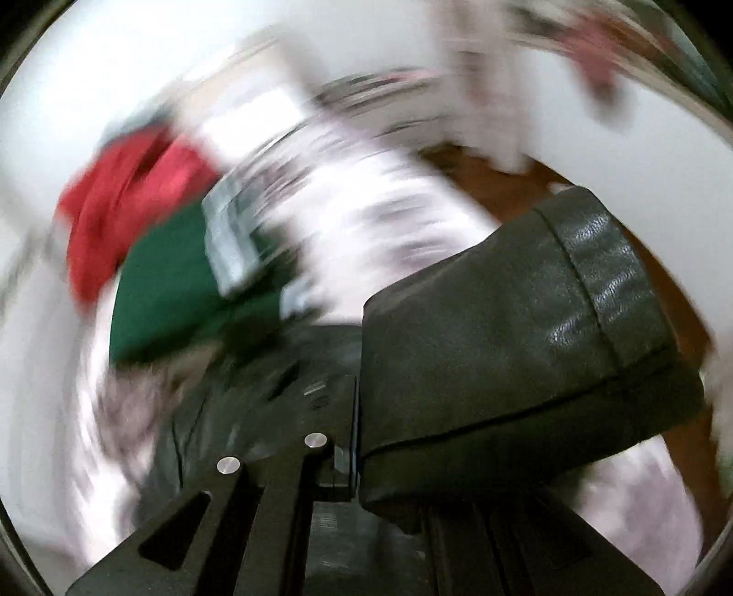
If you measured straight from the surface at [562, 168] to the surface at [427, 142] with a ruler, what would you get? 68.0 centimetres
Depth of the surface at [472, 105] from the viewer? 106.8 centimetres
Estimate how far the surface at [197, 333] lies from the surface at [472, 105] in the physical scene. 149.8 centimetres
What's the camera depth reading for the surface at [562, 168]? 92.1 centimetres
